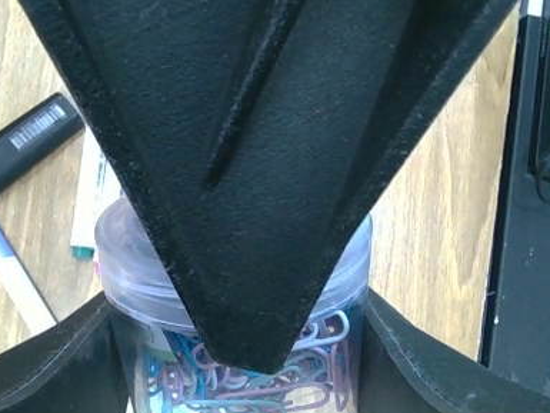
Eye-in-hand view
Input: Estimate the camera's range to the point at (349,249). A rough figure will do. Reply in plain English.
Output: The distance between the lens and the point at (349,249) is 112 mm.
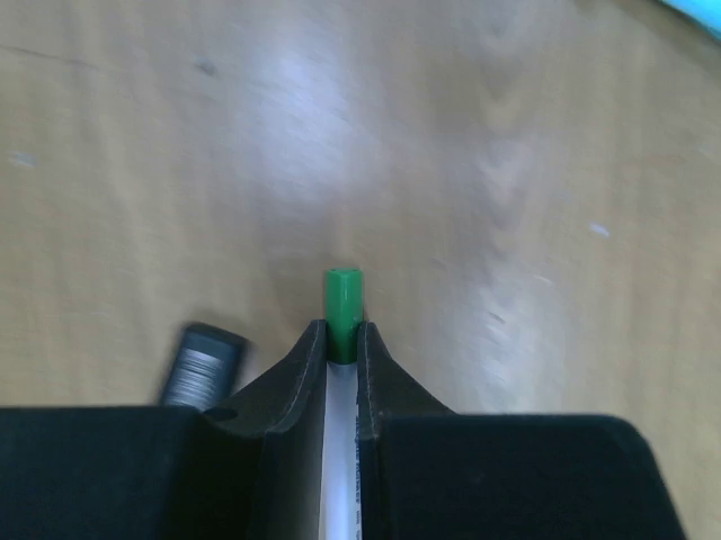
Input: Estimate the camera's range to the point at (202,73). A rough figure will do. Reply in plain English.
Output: The distance between the lens and the point at (202,73) is 141 mm.
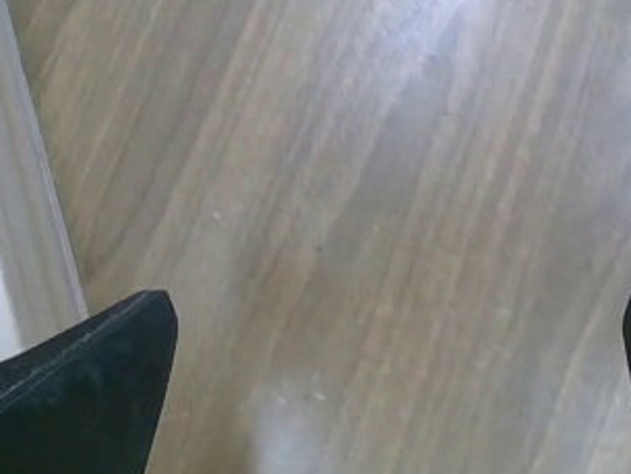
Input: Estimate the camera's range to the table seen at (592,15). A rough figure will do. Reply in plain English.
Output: The distance between the lens and the table seen at (592,15) is 269 mm.
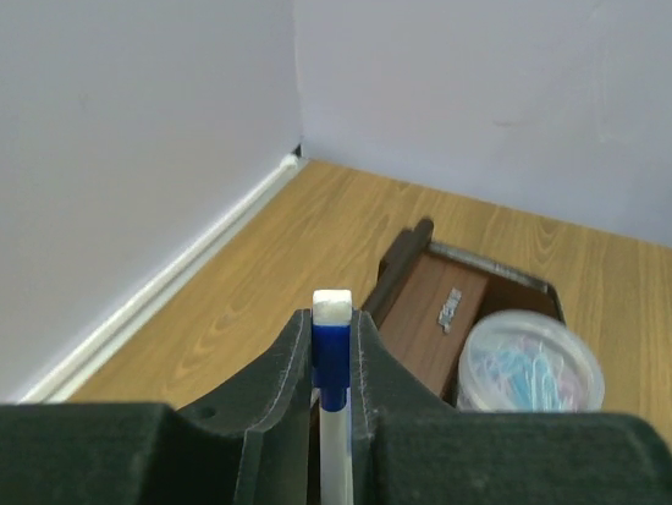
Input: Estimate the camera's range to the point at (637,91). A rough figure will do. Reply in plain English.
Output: The distance between the lens and the point at (637,91) is 455 mm.
